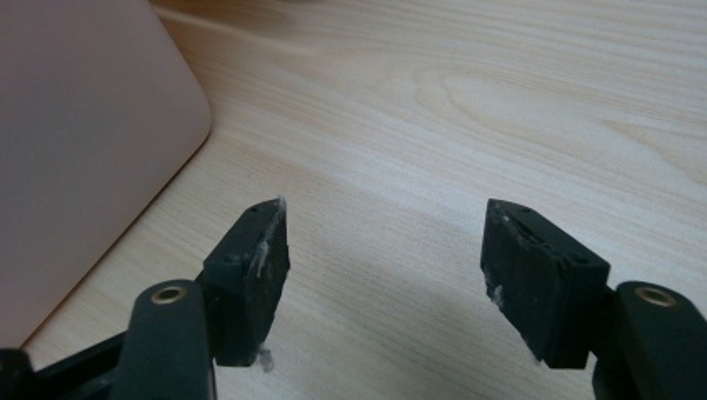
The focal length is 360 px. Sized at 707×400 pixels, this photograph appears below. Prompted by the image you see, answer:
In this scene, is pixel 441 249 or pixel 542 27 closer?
pixel 441 249

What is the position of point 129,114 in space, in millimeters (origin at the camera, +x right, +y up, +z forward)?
(-81, 31, 131)

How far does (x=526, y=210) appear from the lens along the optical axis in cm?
8.9

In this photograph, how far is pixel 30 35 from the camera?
3.87 inches

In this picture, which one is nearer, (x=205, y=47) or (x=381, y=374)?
(x=381, y=374)

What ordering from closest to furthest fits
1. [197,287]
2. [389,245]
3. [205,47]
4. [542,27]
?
[197,287] < [389,245] < [542,27] < [205,47]

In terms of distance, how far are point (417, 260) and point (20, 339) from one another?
144 millimetres

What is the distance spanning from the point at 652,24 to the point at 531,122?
8.6 centimetres

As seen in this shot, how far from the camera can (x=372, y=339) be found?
0.121m

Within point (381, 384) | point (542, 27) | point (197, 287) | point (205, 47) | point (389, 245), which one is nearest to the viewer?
point (197, 287)

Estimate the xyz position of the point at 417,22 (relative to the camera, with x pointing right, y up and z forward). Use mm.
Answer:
(35, 95, 193)

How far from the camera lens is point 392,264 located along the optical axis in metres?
0.132

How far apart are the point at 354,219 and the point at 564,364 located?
0.283ft

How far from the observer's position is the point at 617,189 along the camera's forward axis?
0.444ft

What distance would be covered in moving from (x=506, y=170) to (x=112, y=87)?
0.147 meters

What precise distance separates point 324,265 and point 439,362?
5.1 cm

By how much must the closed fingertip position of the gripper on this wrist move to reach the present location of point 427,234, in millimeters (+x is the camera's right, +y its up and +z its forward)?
(19, -6, 24)

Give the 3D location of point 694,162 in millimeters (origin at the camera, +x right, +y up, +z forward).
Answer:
(130, 14, 137)

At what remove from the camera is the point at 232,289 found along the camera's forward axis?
0.223 ft

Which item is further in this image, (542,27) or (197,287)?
(542,27)

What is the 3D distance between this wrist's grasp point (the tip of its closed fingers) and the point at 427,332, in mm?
41

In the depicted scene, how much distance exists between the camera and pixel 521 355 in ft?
0.371

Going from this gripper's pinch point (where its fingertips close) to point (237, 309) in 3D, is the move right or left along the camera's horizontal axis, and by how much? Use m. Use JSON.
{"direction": "left", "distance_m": 0.031}

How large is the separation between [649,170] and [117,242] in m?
0.214

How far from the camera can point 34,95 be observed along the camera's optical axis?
104 millimetres

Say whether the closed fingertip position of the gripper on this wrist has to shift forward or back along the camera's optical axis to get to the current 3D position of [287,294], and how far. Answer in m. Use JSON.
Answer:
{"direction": "forward", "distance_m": 0.019}

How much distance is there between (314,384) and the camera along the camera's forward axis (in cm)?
11.6
